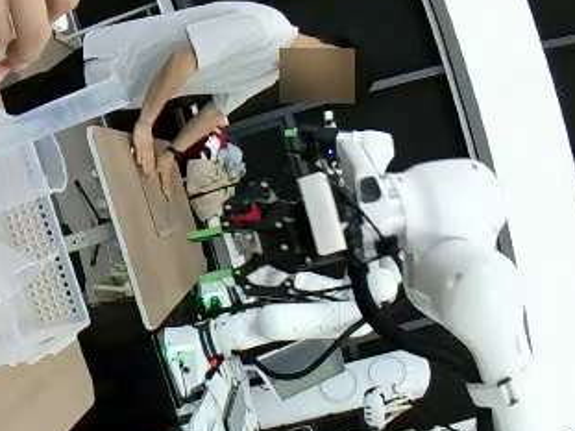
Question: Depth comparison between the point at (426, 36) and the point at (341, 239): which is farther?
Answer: The point at (426, 36).

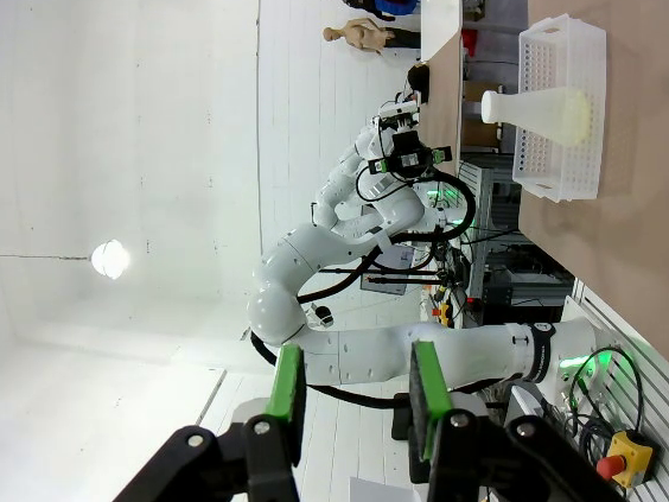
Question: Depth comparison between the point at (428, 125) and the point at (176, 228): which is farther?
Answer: The point at (176, 228).

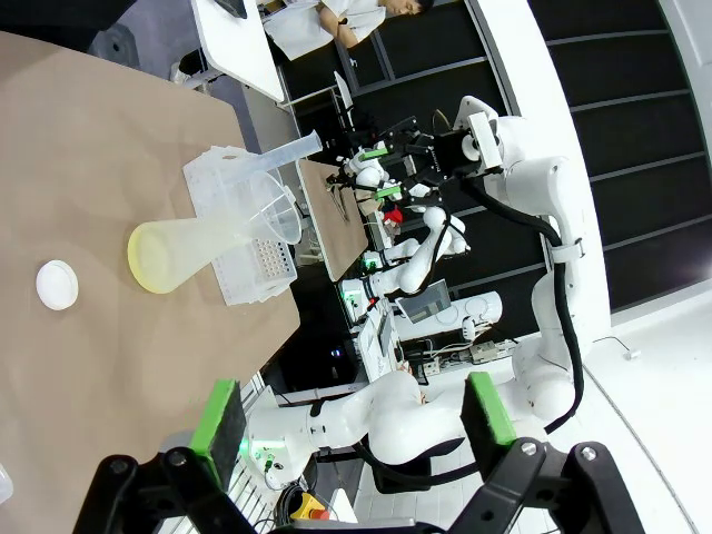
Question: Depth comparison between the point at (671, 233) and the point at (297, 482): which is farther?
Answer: The point at (671, 233).

